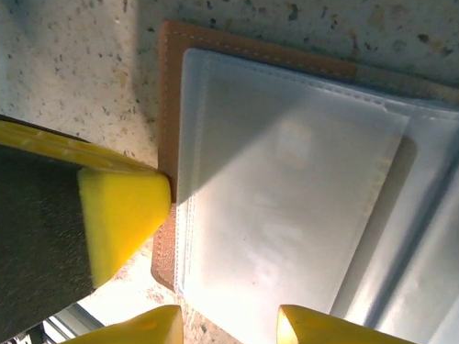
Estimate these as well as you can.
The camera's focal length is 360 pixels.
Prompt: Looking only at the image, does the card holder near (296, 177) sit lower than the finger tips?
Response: no

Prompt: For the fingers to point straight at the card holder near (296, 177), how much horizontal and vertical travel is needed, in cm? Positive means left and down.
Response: (-1.7, -3.4)

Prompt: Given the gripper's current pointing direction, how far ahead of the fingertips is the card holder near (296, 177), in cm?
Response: 1.7

